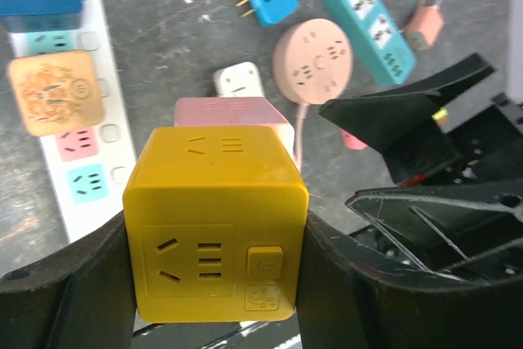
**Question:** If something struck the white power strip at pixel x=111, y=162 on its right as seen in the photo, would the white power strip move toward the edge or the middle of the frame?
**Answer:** the edge

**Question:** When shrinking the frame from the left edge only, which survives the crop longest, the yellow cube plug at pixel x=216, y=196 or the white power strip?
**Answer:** the yellow cube plug

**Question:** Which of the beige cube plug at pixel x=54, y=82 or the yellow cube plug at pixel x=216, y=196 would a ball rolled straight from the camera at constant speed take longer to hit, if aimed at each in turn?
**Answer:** the beige cube plug

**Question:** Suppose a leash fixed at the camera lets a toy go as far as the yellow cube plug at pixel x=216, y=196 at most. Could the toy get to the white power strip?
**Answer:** no

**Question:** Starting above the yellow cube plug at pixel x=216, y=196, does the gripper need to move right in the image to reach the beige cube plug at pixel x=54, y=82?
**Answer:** no

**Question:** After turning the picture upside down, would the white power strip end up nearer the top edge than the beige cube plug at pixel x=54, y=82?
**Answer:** yes

